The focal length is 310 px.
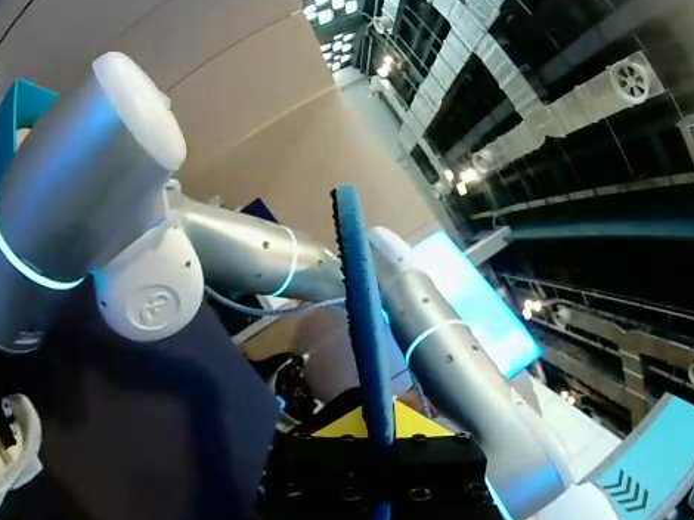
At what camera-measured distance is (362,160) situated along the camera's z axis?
7.635ft

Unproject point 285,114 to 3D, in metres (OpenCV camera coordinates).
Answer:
(-0.545, -1.227, 2.414)

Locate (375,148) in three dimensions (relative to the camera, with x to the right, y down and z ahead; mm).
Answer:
(206, -873, 2329)

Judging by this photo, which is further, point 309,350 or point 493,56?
point 493,56

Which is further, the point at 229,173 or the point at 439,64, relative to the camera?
the point at 439,64

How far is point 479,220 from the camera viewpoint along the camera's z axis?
8.841 m

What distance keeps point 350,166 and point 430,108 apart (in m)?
6.650

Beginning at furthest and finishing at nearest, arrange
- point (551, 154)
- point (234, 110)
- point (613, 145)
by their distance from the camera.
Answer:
point (551, 154)
point (613, 145)
point (234, 110)

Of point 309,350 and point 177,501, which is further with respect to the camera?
point 309,350

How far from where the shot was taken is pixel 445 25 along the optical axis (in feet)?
17.245

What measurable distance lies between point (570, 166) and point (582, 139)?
0.740 meters

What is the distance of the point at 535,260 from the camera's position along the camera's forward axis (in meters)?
7.294

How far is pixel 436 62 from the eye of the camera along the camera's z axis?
617.0cm

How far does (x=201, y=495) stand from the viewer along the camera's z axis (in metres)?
0.406

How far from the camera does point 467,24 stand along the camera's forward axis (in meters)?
4.549

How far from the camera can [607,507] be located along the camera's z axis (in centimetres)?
23.5

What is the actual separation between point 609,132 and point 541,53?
192.1 cm

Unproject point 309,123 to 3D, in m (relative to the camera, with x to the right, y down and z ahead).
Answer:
(-0.333, -1.121, 2.394)

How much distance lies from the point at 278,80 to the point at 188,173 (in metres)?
1.049

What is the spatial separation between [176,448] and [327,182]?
2.109m

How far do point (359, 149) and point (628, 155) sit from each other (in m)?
4.841

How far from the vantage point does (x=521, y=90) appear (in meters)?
4.532

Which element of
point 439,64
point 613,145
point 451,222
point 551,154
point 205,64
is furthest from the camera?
point 451,222
